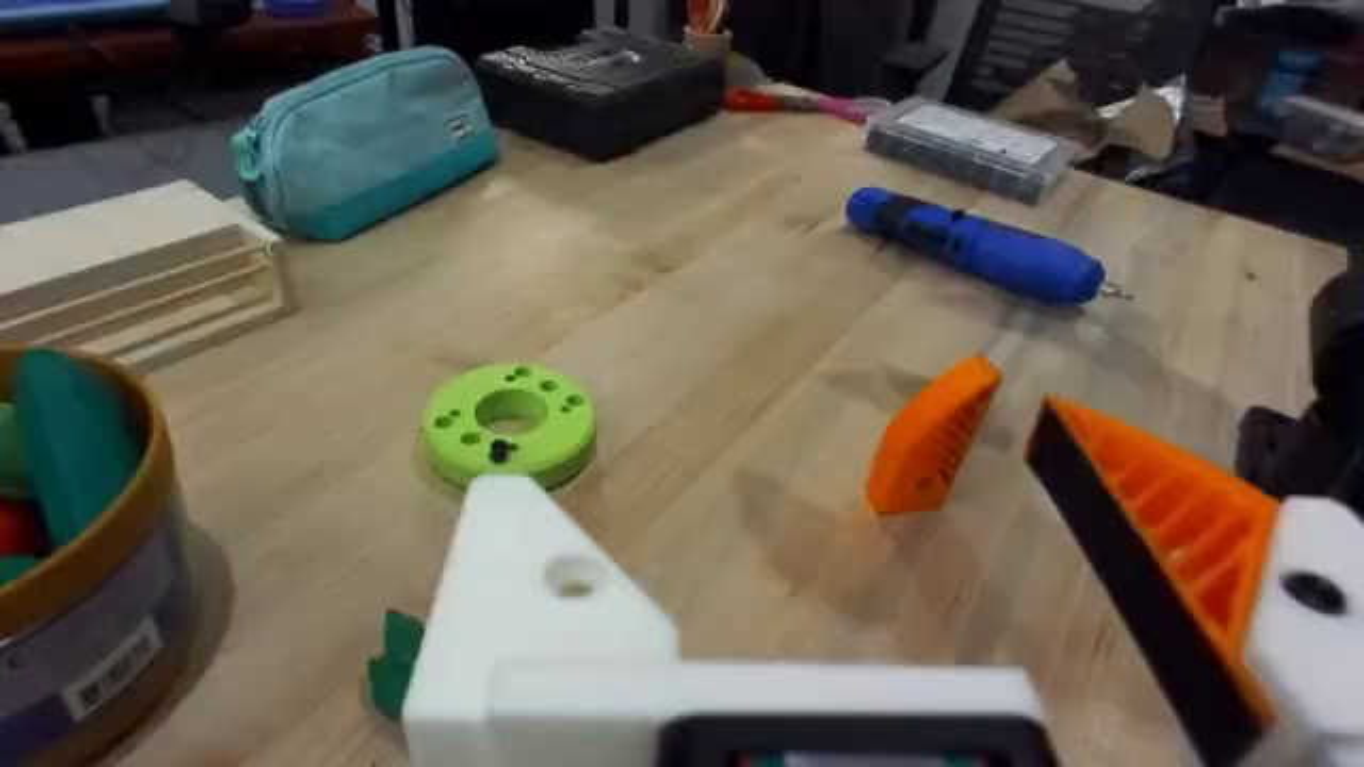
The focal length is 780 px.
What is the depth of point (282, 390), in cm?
43.0
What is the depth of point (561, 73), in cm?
73.7
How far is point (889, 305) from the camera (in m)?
0.573
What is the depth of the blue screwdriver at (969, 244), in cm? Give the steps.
True size ≈ 23.9 cm
Opposite edges: (847, 203), (1130, 298)
Size in pixels = √((1130 - 847)² + (298 - 203)²) = 299 px
Distance from the camera = focal length × true size / size in pixels = 780 × 23.9 / 299 = 62.3 cm
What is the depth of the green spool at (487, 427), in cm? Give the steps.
True size ≈ 8.5 cm
Opposite edges: (423, 427), (593, 427)
Size in pixels = 593 - 423 = 170 px
Distance from the camera = focal length × true size / size in pixels = 780 × 8.5 / 170 = 39.0 cm
